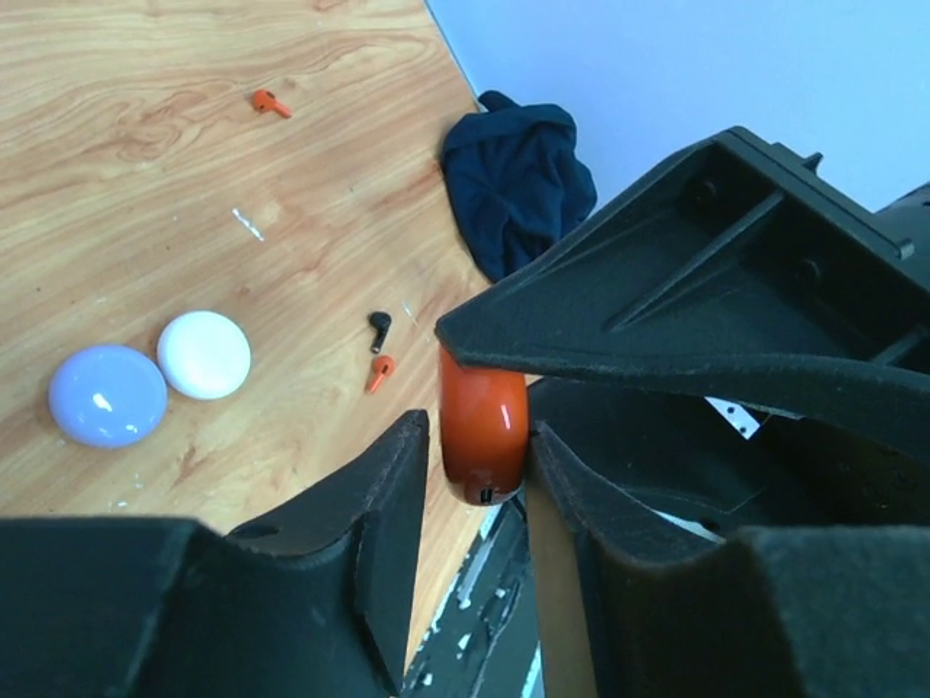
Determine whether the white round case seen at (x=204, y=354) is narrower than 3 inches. Yes
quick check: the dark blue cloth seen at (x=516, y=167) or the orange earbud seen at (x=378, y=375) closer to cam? orange earbud
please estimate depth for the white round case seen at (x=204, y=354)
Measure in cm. 30
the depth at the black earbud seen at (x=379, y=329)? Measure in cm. 43
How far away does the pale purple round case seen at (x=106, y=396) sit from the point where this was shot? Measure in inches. 10
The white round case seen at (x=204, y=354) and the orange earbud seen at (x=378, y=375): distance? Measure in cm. 14
